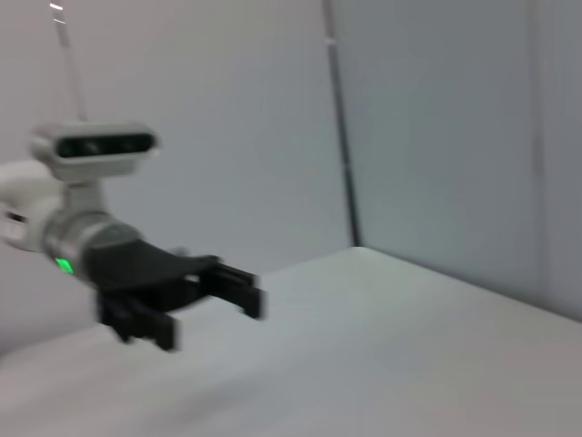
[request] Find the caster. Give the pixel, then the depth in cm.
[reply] I can't tell, because I don't see any caster.
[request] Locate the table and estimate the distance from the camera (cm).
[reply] (364, 346), 64cm
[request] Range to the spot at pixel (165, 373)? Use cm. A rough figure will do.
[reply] 65cm
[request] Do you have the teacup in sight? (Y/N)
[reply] N
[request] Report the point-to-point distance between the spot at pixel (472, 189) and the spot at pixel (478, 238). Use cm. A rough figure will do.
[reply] 7cm
